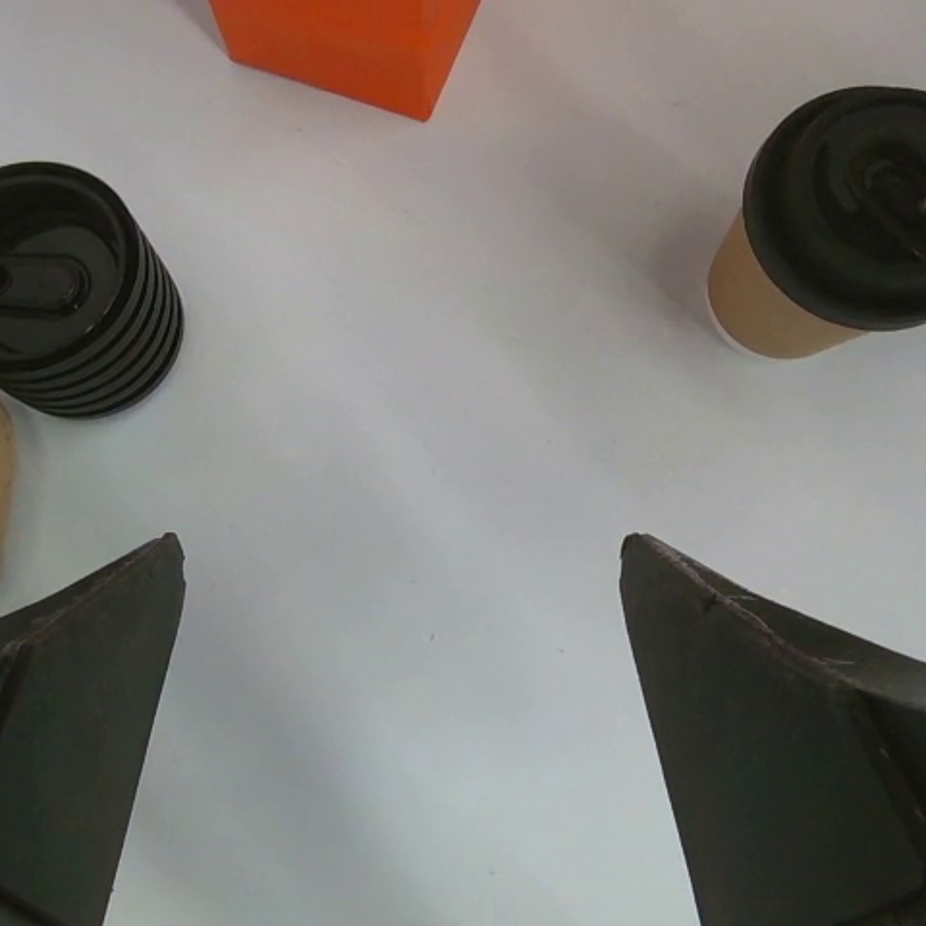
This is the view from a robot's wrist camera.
How far ahead, along the approach direction, is the black lid at column 840, row 178 from the gripper fingers in millimetres?
Answer:
152mm or so.
Lateral shift needed to align the end effector with the black lid at column 840, row 178 in millimetres?
Answer:
Estimate: 147mm to the right.
